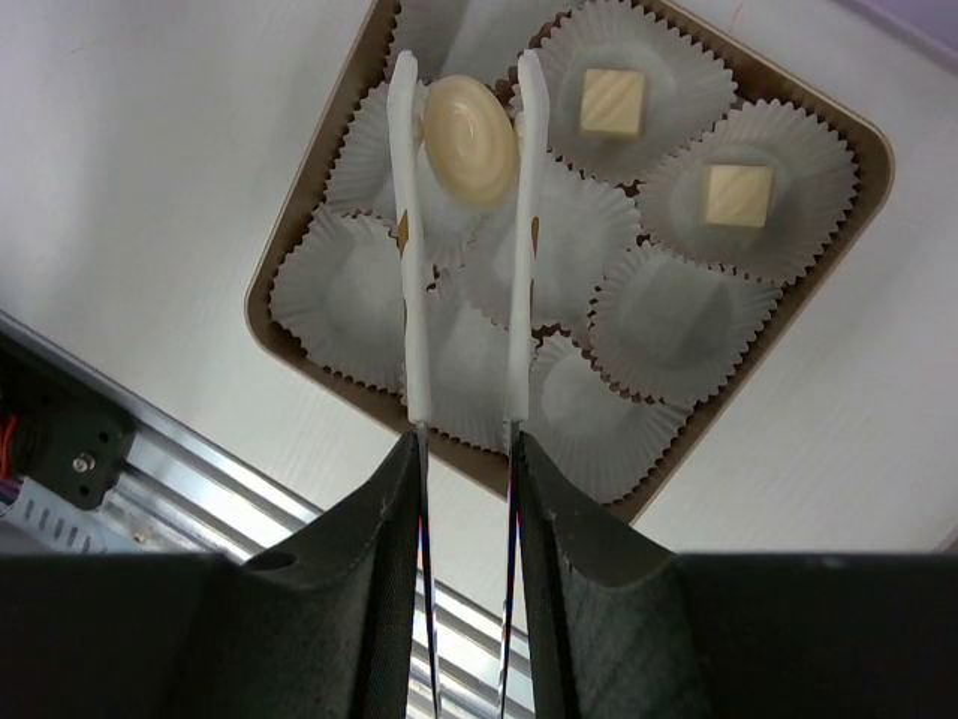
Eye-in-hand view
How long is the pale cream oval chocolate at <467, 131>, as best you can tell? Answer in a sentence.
The longest visible dimension of the pale cream oval chocolate at <467, 131> is 34 mm.
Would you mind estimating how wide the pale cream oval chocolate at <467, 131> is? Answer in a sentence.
Edge to edge, the pale cream oval chocolate at <467, 131> spans 23 mm.
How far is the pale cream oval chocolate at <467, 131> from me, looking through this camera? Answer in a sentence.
From the viewpoint of this photo, the pale cream oval chocolate at <467, 131> is 150 mm away.
